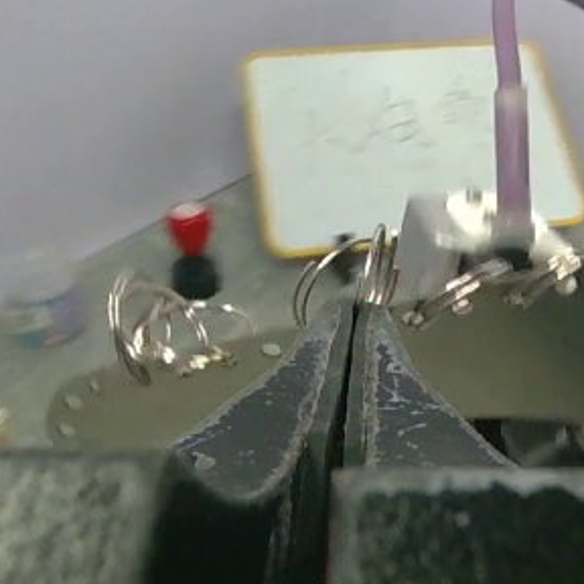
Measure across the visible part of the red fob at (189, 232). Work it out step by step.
Actual size ≈ 4.1 cm
Endpoints: (189, 203), (189, 254)
Size in pixels = 254 - 203 = 51 px
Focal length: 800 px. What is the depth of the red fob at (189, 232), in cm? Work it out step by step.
Depth = focal length * actual size / size in pixels = 800 * 4.1 / 51 = 64.3 cm
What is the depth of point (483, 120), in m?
0.760
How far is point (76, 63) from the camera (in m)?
0.646
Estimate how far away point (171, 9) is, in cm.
70.3
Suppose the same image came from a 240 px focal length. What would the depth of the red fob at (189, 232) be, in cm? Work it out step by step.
Depth = focal length * actual size / size in pixels = 240 * 4.1 / 51 = 19.3 cm
